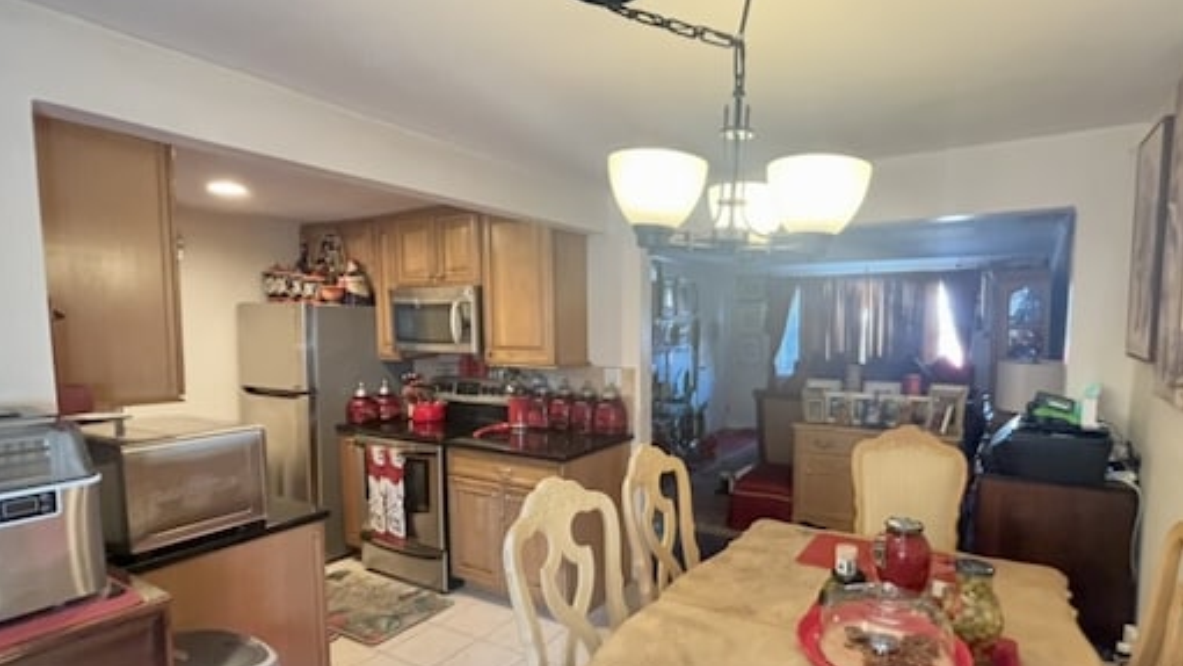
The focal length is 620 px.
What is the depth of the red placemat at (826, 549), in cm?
209.6
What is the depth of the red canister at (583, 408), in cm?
366.8
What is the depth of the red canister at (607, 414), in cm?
360.2
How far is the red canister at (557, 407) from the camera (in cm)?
371.7
